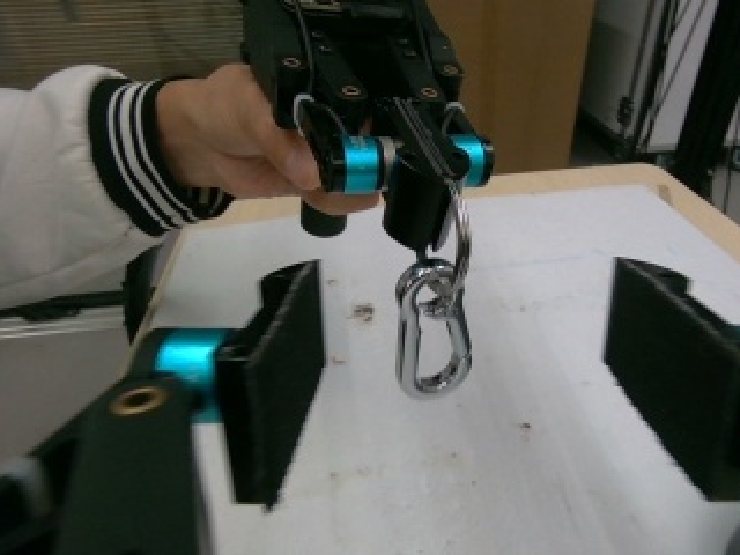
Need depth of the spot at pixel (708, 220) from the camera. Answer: 51.4 cm
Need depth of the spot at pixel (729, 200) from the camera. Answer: 185.4 cm
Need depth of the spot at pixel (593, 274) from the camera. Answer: 42.5 cm
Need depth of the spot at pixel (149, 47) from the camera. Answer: 182.5 cm
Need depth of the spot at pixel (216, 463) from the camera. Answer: 30.4 cm
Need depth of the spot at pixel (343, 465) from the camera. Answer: 29.5 cm
